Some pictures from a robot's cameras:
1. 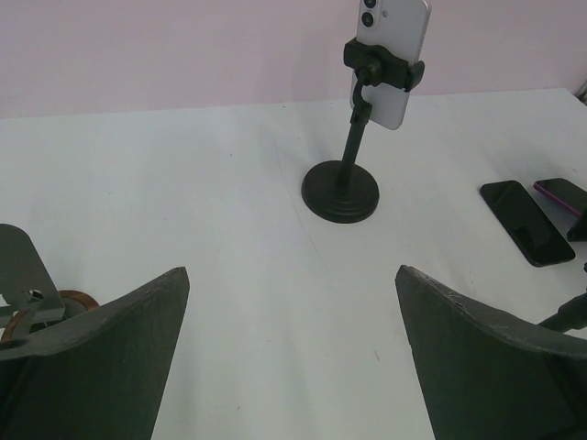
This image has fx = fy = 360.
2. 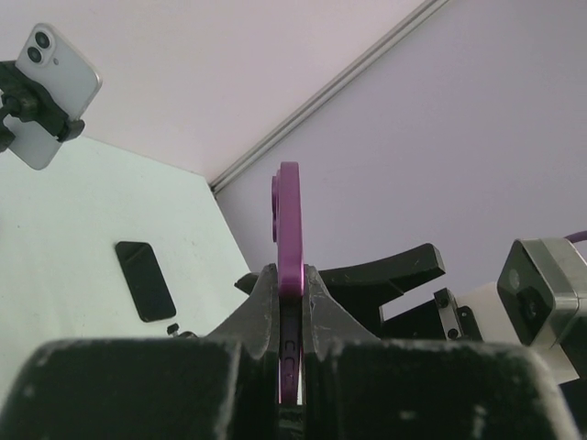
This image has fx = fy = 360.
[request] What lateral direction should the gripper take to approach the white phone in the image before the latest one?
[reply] right
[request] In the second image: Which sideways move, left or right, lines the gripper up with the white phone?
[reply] left
